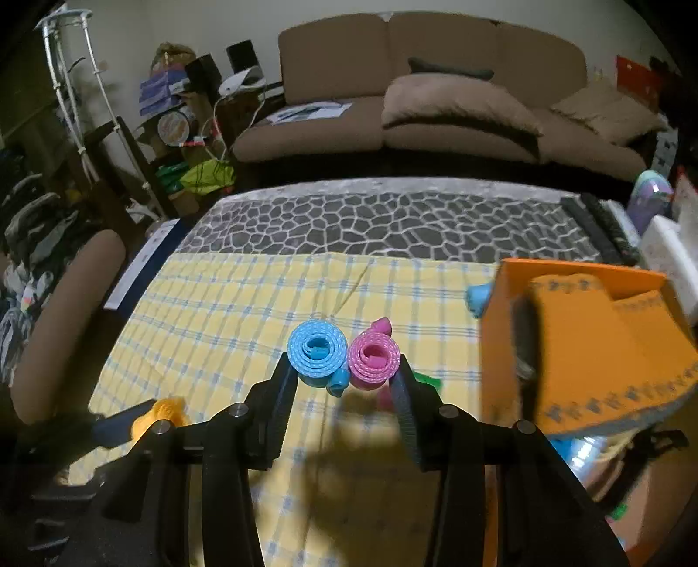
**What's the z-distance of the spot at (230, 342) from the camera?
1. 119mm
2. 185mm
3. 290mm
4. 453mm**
3.

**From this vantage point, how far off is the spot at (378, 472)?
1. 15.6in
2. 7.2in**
2.

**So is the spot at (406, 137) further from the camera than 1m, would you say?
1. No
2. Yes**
1.

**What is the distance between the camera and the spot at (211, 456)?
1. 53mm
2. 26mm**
1.

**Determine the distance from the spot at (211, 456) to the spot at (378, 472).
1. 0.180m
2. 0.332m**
1.

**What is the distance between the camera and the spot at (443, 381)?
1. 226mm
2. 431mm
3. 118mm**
1.

